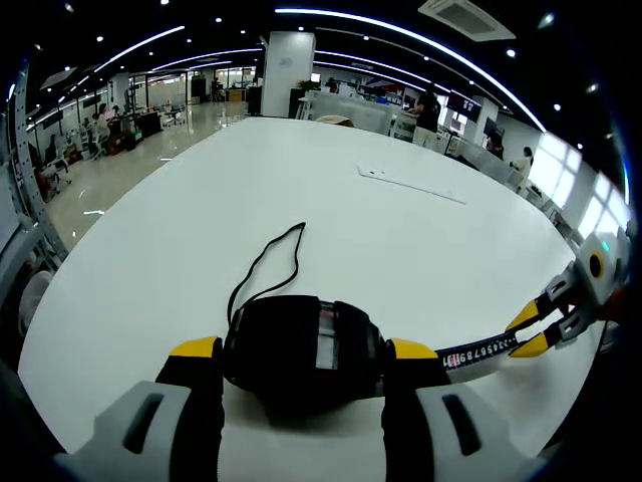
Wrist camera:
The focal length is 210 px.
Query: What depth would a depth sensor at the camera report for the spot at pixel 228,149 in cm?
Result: 46.8 centimetres.
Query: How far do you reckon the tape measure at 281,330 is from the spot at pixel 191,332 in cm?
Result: 11.7 centimetres.
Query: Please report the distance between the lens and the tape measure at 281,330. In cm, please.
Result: 8.0 centimetres.
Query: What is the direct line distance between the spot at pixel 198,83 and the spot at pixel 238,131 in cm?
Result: 626.4 centimetres.
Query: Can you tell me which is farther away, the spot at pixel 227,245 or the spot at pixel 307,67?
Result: The spot at pixel 307,67.
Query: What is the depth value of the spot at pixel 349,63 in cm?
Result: 441.2 centimetres.
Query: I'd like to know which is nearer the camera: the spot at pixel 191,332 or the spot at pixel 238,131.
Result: The spot at pixel 191,332.
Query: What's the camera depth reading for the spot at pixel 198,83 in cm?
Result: 413.6 centimetres.
